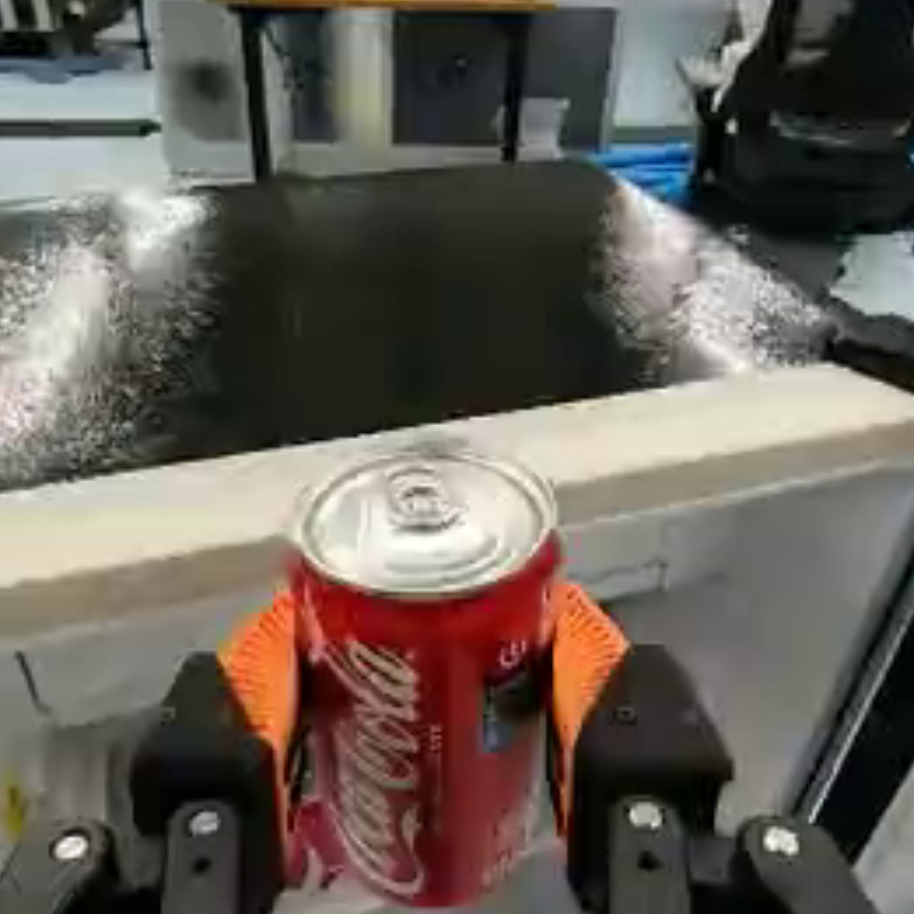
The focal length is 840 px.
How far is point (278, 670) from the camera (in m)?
0.163
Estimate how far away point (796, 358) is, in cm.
37.5
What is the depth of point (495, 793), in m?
0.182
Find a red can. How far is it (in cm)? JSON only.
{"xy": [425, 730], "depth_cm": 16.8}
